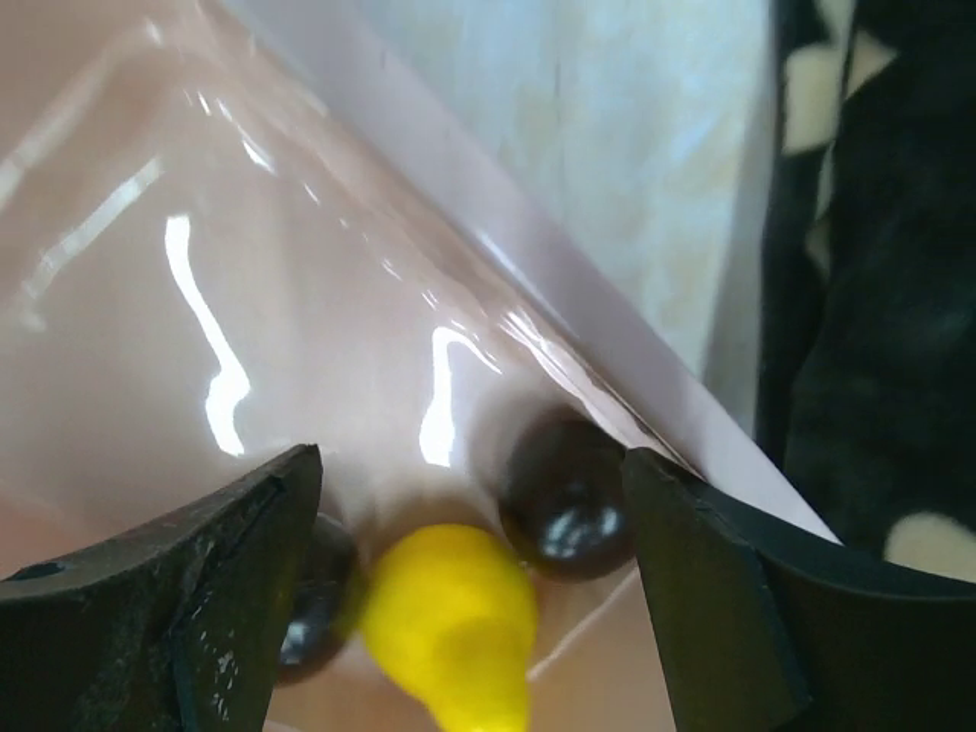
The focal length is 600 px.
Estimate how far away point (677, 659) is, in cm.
10.7
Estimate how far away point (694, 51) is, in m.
0.231
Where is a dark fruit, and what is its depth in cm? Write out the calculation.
Location: (560, 504)
Edges: (557, 419), (569, 579)
Apparent span = √((569 - 557)² + (579 - 419)²) = 160 px
Real span ≈ 6.0 cm
Depth = focal length · real span / apparent span = 600 · 6.0 / 160 = 22.5 cm
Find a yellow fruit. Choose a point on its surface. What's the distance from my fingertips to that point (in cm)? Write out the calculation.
Where the fingertips would meet: at (472, 452), depth ≈ 14.9 cm
Yellow fruit: at (449, 621), depth ≈ 21.6 cm
Ahead = object depth - fingertip depth = 21.6 - 14.9 = 6.7 cm
Right of the fingertips ≈ -1.0 cm
Down from the fingertips ≈ 7.1 cm
Straight-line distance = √(ahead² + right² + down²) = √(6.7² + (-1.0)² + 7.1²) = 9.8 cm
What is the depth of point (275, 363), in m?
0.231
